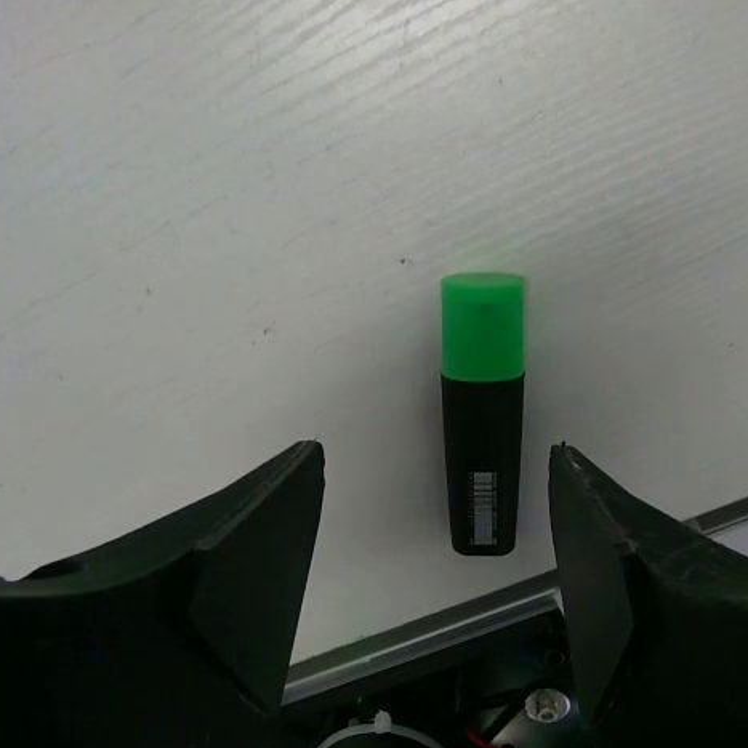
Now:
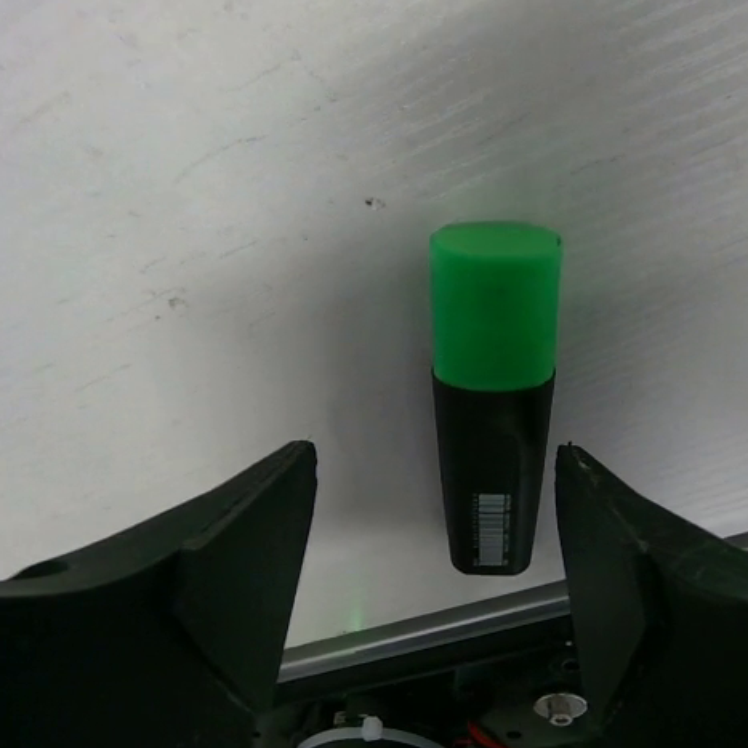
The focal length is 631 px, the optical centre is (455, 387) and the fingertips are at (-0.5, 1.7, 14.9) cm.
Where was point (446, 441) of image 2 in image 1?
[450, 428]
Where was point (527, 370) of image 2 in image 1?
[506, 366]
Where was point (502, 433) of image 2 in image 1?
[489, 417]
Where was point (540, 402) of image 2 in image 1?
[516, 393]
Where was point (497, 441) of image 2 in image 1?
[486, 424]
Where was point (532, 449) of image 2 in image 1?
[511, 431]
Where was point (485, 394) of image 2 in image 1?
[477, 384]
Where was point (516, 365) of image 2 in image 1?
[498, 362]
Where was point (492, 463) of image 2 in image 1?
[483, 445]
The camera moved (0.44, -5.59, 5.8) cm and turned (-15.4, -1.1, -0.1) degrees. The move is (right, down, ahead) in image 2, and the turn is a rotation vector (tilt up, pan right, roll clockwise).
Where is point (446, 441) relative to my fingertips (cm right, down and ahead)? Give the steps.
In image 1: (450, 428)
Lens distortion: small
Corrected for the turn = (450, 428) rotated by (15.4, 1.1, 0.1) degrees = (462, 257)
Parallax in y = 257 - 441 = -184 px
Pixels from centre = 257 - 387 = -130 px
Depth = (focal length * move down - pixels from centre * move ahead) / parallax = (631 * (-5.59) - (-130) * 5.8) / (-184) = (-3527.29 - (-754)) / (-184) = -2773.29 / (-184) = 15.1 cm
Right of the camera = (x - centre x) * depth / focal length = (446 - 455) * 15.1 / 631 = -0.2 cm
Down from the camera = (y - centre y) * depth / focal length = (441 - 387) * 15.1 / 631 = 1.3 cm
Offset = (right, down, depth) - fingertips = (-0.2, 1.3, 15.1) - (-0.5, 1.7, 14.9) = (0.3, -0.4, 0.2) cm
Between the fingers? yes
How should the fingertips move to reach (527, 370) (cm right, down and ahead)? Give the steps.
In image 1: (506, 366)
Lens distortion: small
Corrected for the turn = (506, 366) rotated by (15.4, 1.1, 0.1) degrees = (521, 190)
Parallax in y = 190 - 370 = -180 px
Pixels from centre = 190 - 387 = -197 px
Depth = (focal length * move down - pixels from centre * move ahead) / parallax = (631 * (-5.59) - (-197) * 5.8) / (-180) = (-3527.29 - (-1142.6)) / (-180) = -2384.69 / (-180) = 13.2 cm
Right of the camera = (x - centre x) * depth / focal length = (527 - 455) * 13.2 / 631 = 1.5 cm
Down from the camera = (y - centre y) * depth / focal length = (370 - 387) * 13.2 / 631 = -0.4 cm
Offset = (right, down, depth) - fingertips = (1.5, -0.4, 13.2) - (-0.5, 1.7, 14.9) = (2.0, -2.1, -1.7) cm
Between the fingers? no
